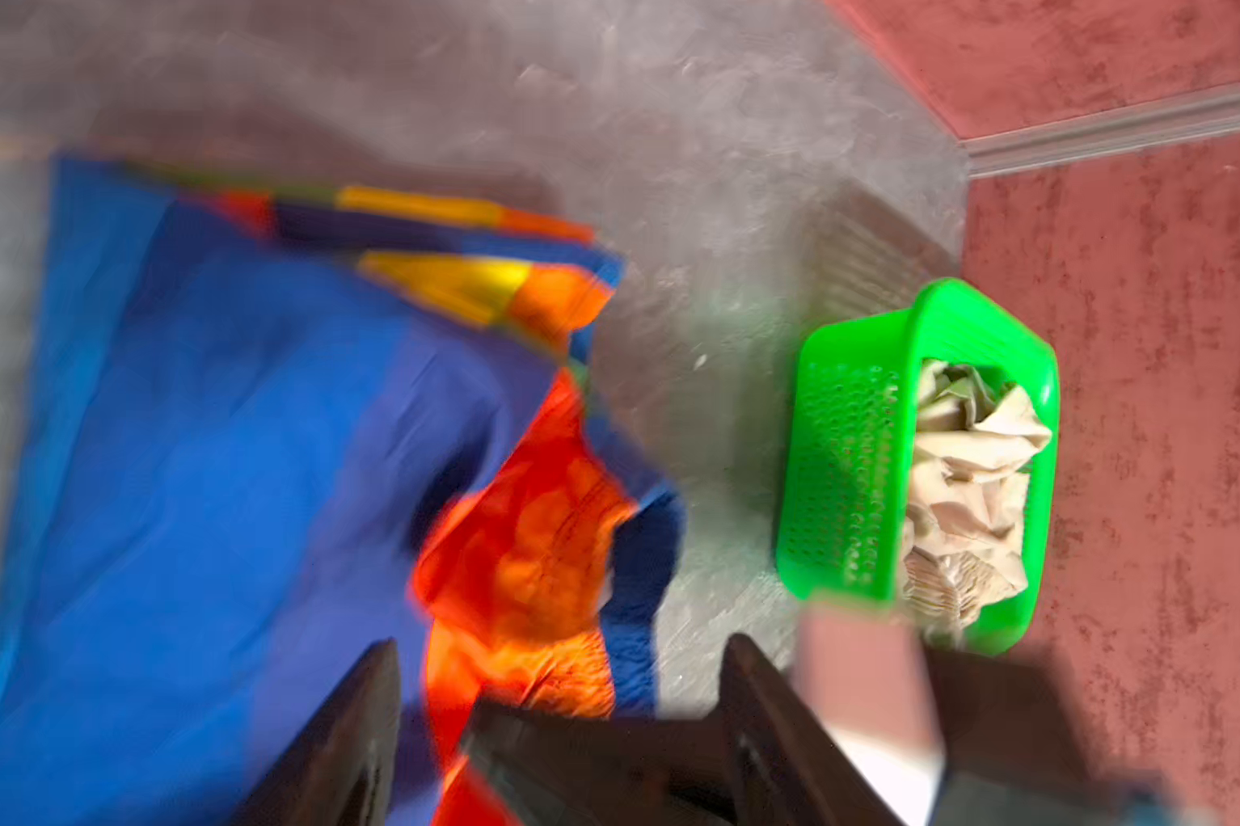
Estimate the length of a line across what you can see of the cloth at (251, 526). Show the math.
Real size ≈ 22.9 cm
Endpoints: (15, 502), (671, 571)
Apparent size = √((671 - 15)² + (571 - 502)²) = 660 px
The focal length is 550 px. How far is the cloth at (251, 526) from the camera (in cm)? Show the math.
Depth = focal length × real size / apparent size = 550 × 22.9 / 660 = 19.1 cm
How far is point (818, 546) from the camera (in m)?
0.38
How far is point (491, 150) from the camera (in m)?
0.26
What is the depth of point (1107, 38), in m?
0.47
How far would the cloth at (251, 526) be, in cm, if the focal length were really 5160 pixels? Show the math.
Depth = focal length × real size / apparent size = 5160 × 22.9 / 660 = 179.0 cm
